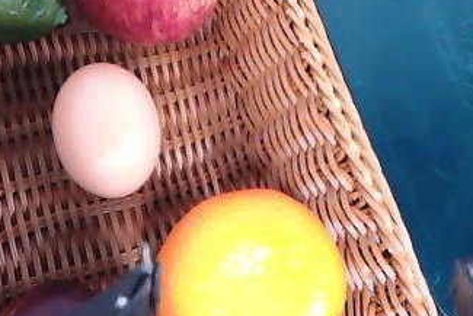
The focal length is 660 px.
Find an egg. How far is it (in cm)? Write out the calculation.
Position in the image: (106, 121)
Edges: (90, 64), (123, 196)
Apparent size = √((123 − 90)² + (196 − 64)²) = 136 px
Actual size ≈ 5.8 cm
Depth = focal length × actual size / apparent size = 660 × 5.8 / 136 = 28.1 cm
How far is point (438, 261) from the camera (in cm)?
34.2
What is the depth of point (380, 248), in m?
0.28
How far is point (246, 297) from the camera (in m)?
0.24
